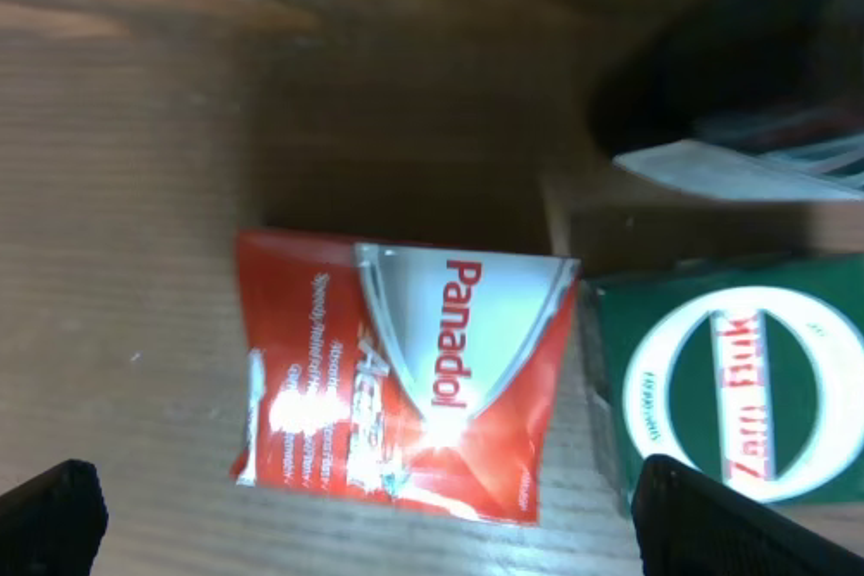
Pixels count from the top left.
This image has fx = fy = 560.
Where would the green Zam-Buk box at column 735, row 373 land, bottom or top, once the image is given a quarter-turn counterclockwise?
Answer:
top
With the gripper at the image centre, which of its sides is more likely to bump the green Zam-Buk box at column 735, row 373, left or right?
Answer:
right
